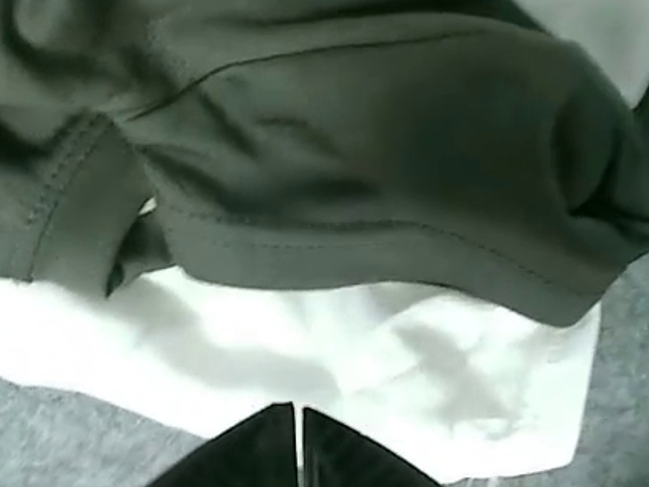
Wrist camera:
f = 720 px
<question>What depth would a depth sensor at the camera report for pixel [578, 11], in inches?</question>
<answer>7.1 inches.</answer>
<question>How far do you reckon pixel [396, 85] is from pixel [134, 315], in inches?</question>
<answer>3.3 inches.</answer>
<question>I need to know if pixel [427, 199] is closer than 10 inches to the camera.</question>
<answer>Yep.</answer>
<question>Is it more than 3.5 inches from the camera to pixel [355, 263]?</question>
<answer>Yep.</answer>
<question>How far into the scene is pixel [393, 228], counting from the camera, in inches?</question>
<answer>7.1 inches.</answer>
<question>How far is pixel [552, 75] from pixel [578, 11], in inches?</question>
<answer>1.9 inches.</answer>
